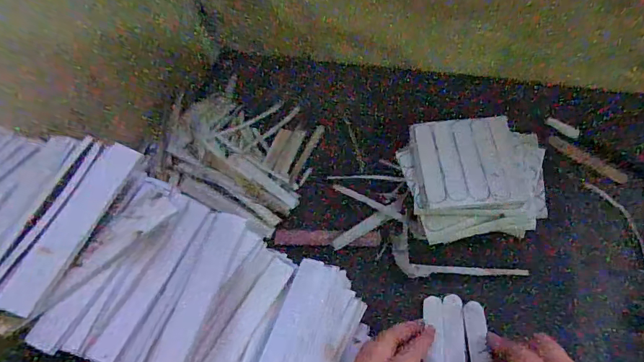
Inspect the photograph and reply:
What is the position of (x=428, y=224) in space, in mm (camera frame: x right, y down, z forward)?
(93, 38, 360)

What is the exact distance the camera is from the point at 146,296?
0.280 meters

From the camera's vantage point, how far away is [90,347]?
0.260 meters

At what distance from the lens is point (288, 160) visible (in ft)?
1.555

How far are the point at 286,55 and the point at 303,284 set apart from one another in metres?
0.294

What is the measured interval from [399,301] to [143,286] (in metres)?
0.198

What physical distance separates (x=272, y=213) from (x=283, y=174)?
5.1 centimetres

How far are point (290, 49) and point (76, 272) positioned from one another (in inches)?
13.45

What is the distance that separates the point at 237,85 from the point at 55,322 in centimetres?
32.0

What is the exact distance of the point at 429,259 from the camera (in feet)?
1.242

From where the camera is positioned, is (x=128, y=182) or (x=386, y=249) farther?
(x=386, y=249)

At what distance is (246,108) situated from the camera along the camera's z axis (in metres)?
0.513

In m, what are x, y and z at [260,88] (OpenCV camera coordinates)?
(-0.069, -0.108, 0.516)

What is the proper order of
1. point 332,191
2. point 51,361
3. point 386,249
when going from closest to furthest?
point 51,361 < point 386,249 < point 332,191

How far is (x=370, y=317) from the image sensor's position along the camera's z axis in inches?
13.96

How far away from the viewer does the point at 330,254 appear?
39.3 cm

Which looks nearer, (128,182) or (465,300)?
(128,182)

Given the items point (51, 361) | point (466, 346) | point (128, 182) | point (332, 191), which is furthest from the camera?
point (332, 191)

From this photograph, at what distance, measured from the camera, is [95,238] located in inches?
10.65

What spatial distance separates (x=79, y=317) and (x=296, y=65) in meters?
0.351

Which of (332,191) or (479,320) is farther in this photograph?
(332,191)

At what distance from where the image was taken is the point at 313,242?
15.91 inches

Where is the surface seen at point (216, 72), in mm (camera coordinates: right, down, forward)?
(-114, -120, 498)
